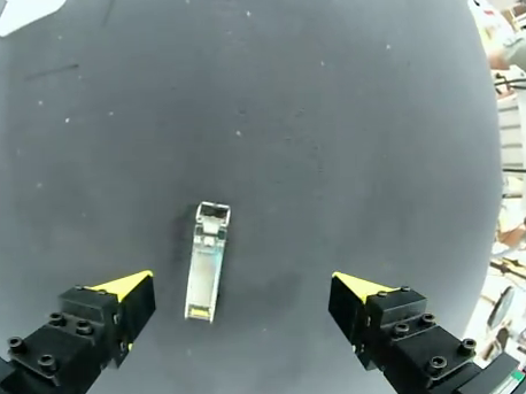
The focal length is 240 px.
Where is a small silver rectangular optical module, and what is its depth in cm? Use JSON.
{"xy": [206, 273], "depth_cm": 10.5}
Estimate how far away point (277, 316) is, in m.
0.112
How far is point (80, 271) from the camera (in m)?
0.105
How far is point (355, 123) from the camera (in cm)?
10.9
